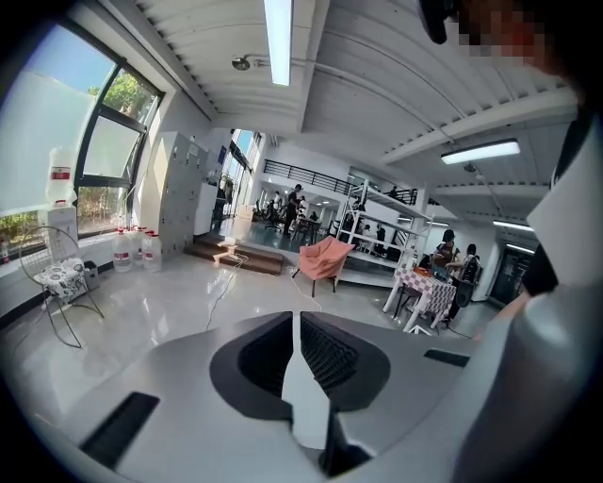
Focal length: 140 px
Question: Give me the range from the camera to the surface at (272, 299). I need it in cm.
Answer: 169.8 cm.

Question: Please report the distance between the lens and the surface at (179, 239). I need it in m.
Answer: 1.895 m.

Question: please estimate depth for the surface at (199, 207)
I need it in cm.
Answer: 221.4 cm.

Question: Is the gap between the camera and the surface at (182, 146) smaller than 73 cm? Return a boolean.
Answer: False

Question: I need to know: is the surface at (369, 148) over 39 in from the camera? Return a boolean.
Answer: True

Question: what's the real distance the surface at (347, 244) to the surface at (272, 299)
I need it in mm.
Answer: 1403 mm.

